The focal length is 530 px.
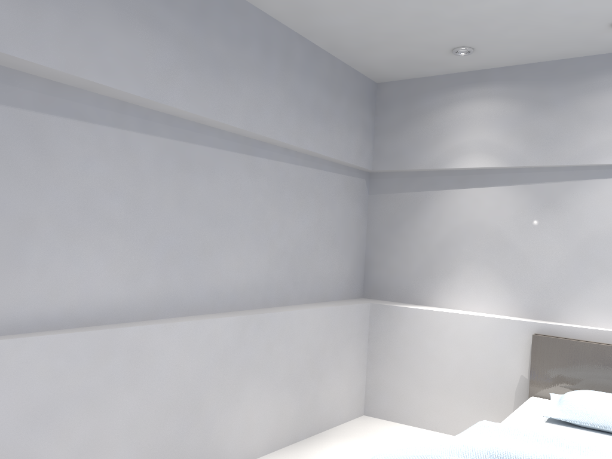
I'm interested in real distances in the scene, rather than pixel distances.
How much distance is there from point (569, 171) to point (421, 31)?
1441 millimetres

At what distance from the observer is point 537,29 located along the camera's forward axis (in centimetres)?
326

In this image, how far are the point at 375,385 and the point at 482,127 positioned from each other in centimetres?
217

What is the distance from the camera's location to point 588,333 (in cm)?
351

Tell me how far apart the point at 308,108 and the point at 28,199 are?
1988 mm

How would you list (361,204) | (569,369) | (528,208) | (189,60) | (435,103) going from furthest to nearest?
(361,204) → (435,103) → (528,208) → (569,369) → (189,60)

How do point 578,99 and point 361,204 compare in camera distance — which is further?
point 361,204

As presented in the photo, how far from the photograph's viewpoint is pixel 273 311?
3437mm

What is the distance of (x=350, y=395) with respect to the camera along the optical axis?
409 cm

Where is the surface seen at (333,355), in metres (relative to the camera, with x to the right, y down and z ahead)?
(0.20, 0.93, 3.89)

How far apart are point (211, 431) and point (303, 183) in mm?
1787

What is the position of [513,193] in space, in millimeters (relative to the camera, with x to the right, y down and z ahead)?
(1539, -269, 3939)

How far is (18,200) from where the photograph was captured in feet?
7.27

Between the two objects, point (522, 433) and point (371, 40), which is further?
point (371, 40)

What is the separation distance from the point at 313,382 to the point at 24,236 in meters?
2.19

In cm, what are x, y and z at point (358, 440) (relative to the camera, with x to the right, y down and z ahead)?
(37, 147, 369)

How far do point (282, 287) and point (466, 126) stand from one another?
6.17 ft

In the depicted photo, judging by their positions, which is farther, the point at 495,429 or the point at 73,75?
the point at 495,429

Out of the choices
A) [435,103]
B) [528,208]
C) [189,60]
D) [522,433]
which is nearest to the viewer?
[522,433]

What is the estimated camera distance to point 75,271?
2434 mm

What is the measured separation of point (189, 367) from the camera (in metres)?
2.85

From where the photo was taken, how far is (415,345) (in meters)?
4.07

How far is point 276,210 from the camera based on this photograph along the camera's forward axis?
3613 millimetres
